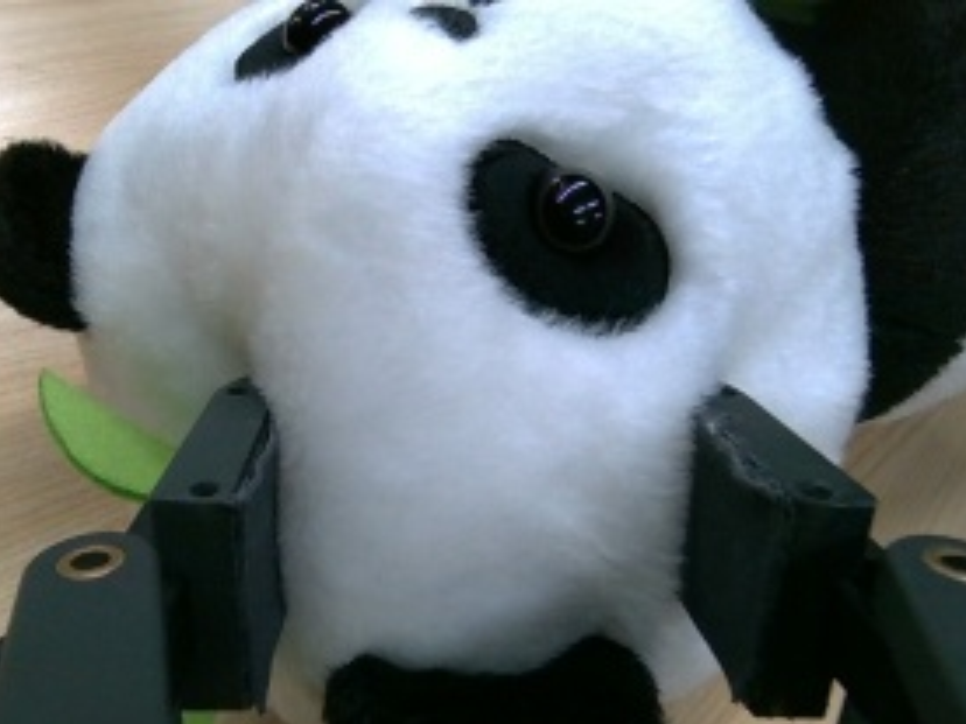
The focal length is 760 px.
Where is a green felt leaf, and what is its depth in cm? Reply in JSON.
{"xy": [110, 445], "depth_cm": 12.7}
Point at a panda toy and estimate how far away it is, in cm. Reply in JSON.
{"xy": [502, 218], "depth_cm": 7.4}
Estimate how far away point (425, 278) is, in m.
0.072
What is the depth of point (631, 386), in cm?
7.6
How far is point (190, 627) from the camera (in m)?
0.072
